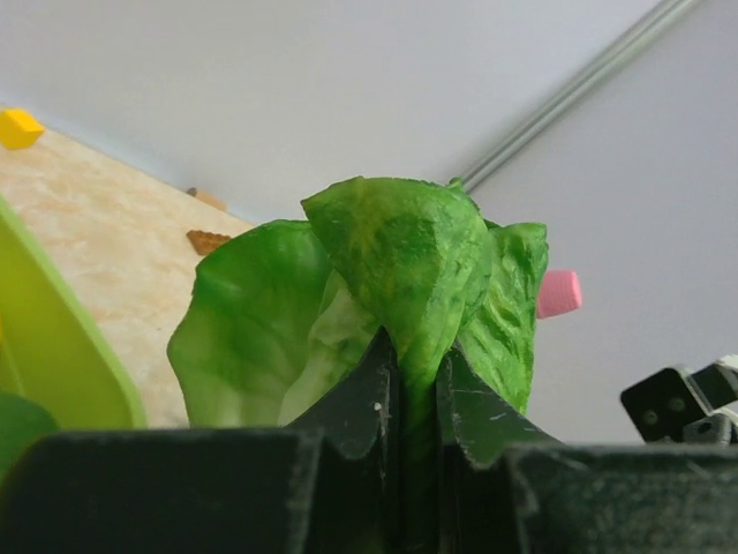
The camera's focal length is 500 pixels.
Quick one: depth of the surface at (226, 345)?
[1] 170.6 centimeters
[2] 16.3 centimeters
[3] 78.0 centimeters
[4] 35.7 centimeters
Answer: 2
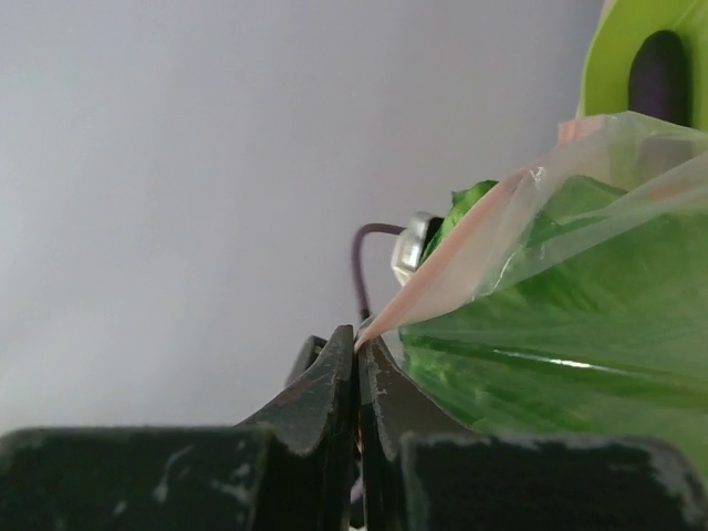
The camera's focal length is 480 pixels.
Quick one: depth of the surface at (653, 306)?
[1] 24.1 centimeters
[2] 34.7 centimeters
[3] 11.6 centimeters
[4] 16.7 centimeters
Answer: 4
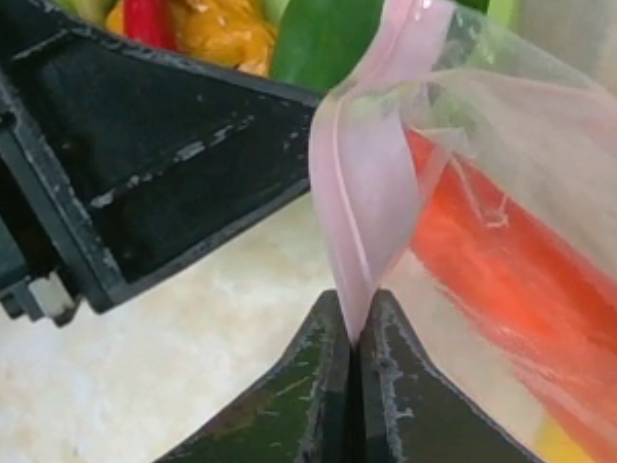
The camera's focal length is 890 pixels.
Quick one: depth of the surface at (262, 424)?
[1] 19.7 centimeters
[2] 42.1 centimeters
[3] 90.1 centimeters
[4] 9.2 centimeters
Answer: 4
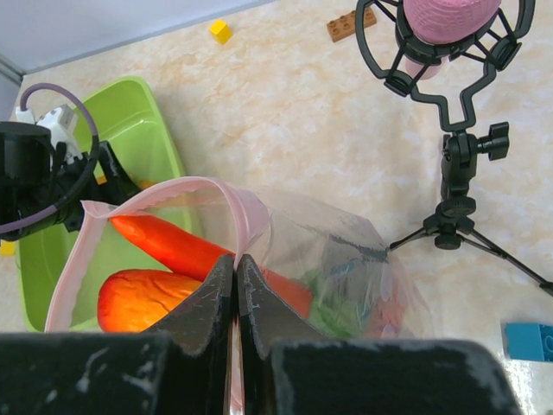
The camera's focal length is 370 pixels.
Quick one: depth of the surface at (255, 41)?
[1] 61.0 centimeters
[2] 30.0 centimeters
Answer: 1
